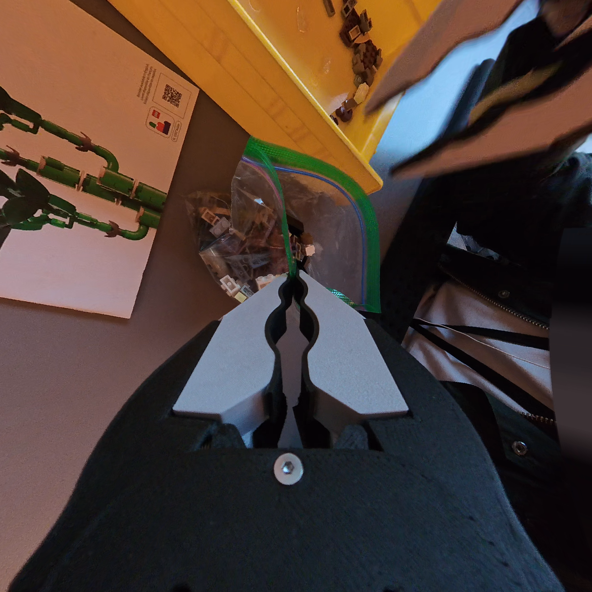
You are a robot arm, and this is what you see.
Could you check which is nearer to the camera, the yellow bin at [288, 96] or point [334, 547]?
Answer:
Point [334, 547]
Say the depth of the booklet at [80, 179].
Answer:
17.6 cm
Which one is closer up, the grey counter at [57, 368] or point [243, 437]?
Answer:
Point [243, 437]
Between point [472, 324] and point [251, 252], what's closest to the camera?
Answer:
Point [251, 252]
